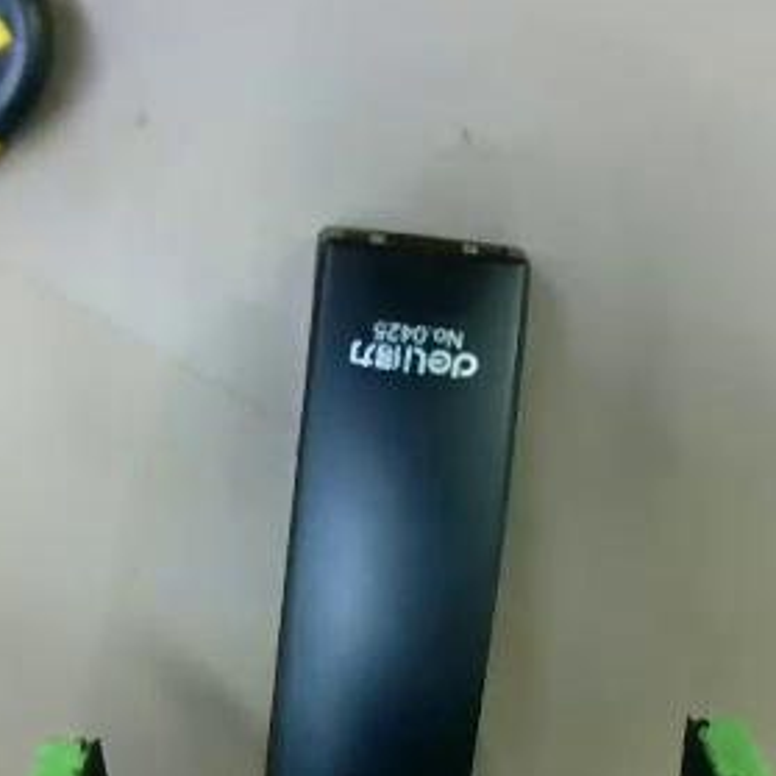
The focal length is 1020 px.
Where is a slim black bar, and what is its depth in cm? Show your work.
Pixel: (418, 332)
Edges: (283, 624), (487, 646)
Size in pixels = √((487 - 283)² + (646 - 624)²) = 205 px
Physical size ≈ 2.6 cm
Distance from the camera = focal length × physical size / size in pixels = 1020 × 2.6 / 205 = 12.9 cm
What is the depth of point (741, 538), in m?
0.162
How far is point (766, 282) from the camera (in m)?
0.152
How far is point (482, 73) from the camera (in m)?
0.148
